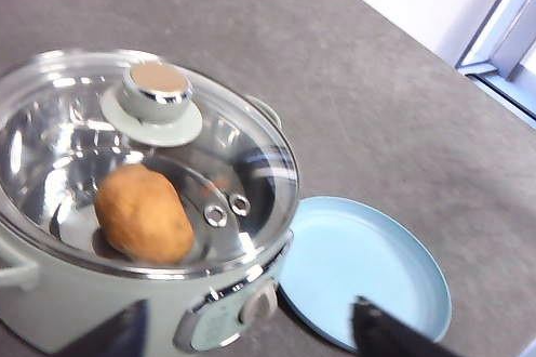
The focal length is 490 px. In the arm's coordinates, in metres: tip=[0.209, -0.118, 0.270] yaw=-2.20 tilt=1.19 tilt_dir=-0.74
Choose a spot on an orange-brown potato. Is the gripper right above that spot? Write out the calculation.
Orange-brown potato: at (145, 212)
Going straight down, the gripper lands: below the picture
Error right in the picture ≈ -0.040 m
Error up in the picture ≈ 0.191 m
Picture right, in the arm's axes = (cos(yaw), sin(yaw)) = (cos(-2.20), sin(-2.20)) = (-0.589, -0.808)
Picture up, in the arm's axes = (-sin(yaw), cos(yaw)) = (0.808, -0.589)
Move = error right · picture right + error up · picture up = -0.040 · (-0.589, -0.808) + 0.191 · (0.808, -0.589) = (0.178, -0.080) m
New position = tip + move = (0.209, -0.118) + (0.178, -0.080) = (0.387, -0.198) m
Distance to move = √(0.178² + (-0.080)²) = 0.195 m
Lined up (within 0.02 m)? 0.195 ≥ 0.02, so no
